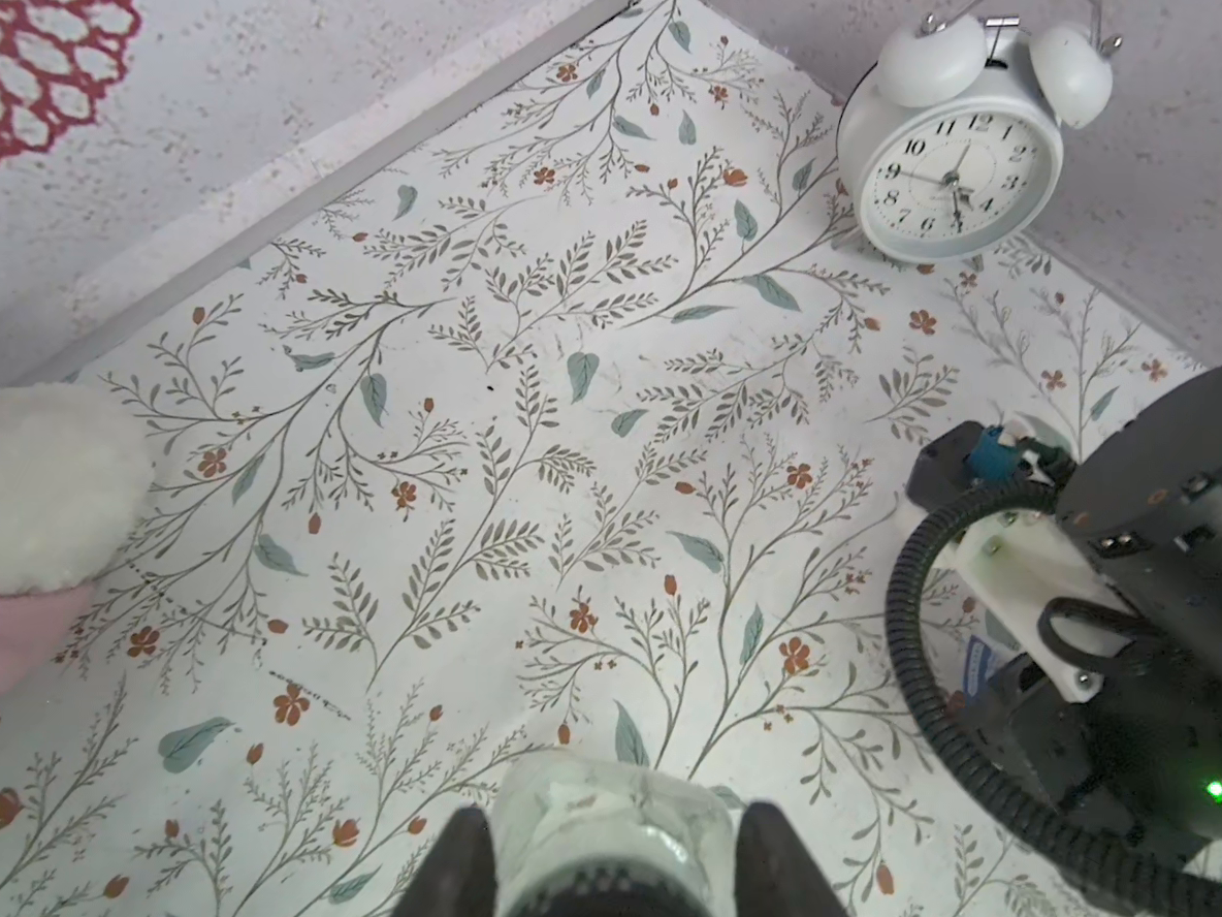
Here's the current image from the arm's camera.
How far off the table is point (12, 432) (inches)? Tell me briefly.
Its height is 3.8 in.
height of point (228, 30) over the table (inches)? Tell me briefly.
It's 3.2 in up.
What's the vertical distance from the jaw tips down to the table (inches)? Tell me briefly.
I'd estimate 9.2 in.
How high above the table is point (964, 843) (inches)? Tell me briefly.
Its height is 0.0 in.
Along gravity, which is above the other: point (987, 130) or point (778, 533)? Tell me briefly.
Point (987, 130) is higher.
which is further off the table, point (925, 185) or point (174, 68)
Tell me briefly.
Point (174, 68) is higher.
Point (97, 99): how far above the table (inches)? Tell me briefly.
Its height is 3.3 in.
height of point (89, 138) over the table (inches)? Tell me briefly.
Its height is 2.7 in.
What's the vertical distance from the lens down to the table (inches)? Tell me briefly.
The camera is at 13.4 in.
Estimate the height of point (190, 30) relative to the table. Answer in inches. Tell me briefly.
Its height is 3.5 in.
